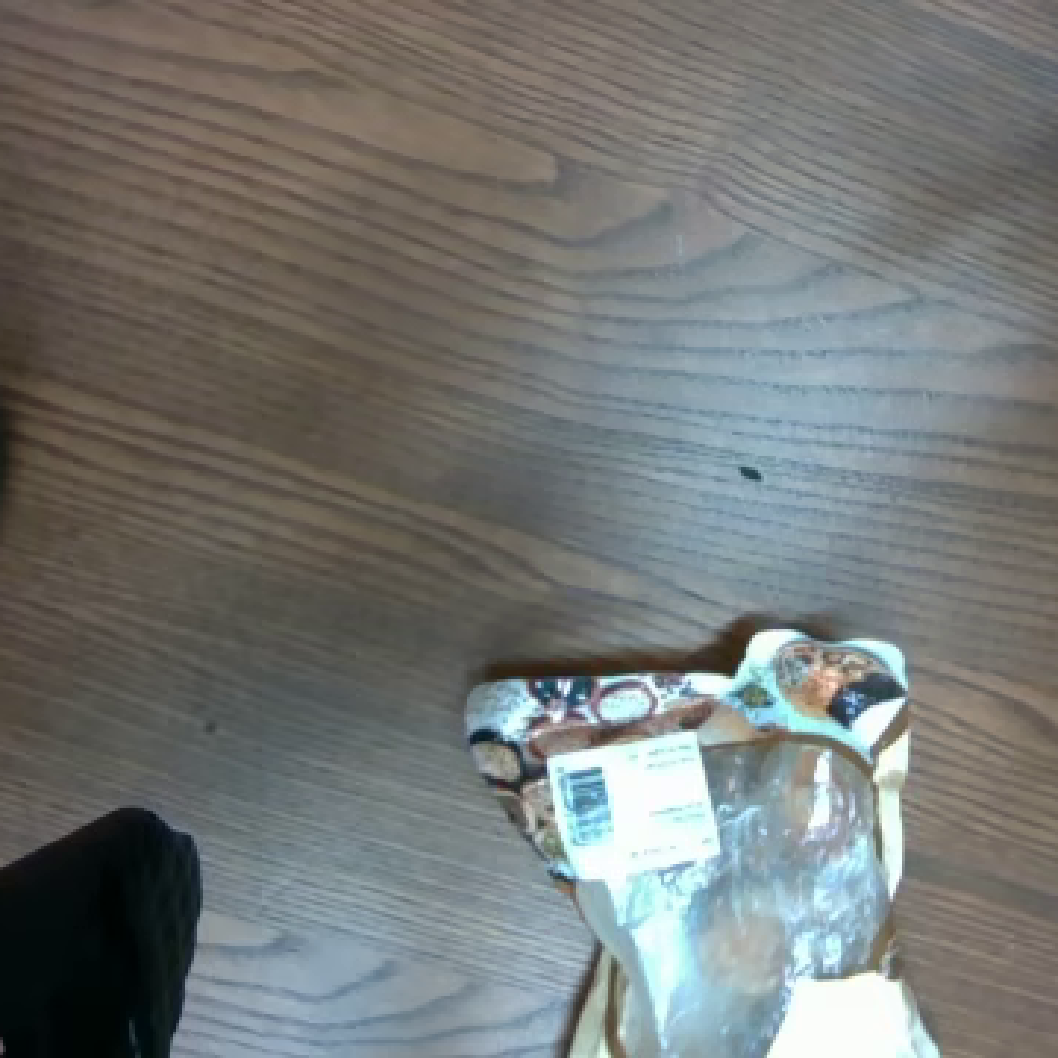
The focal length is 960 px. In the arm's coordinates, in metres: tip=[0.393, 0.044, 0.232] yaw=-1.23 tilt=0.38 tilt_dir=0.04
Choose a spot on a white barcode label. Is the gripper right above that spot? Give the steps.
White barcode label: pixel (627, 789)
Where the gripper would land: (558, 562)
Gap right in the picture: about 0.021 m
Gap up in the picture: about -0.069 m
Picture right, in the arm's axes = (cos(yaw), sin(yaw)) = (cos(-1.23), sin(-1.23)) = (0.334, -0.942)
Picture up, in the arm's axes = (-sin(yaw), cos(yaw)) = (0.942, 0.334)
Move = gap right * picture right + gap up * picture up = 0.021 * (0.334, -0.942) + (-0.069) * (0.942, 0.334) = (-0.058, -0.043) m
New position = tip + move = (0.393, 0.044) + (-0.058, -0.043) = (0.335, 0.001) m
Length of the move = sqrt((-0.058)^2 + (-0.043)^2) = 0.072 m
Lined up (within 0.02 m)? 0.072 >= 0.02, so no
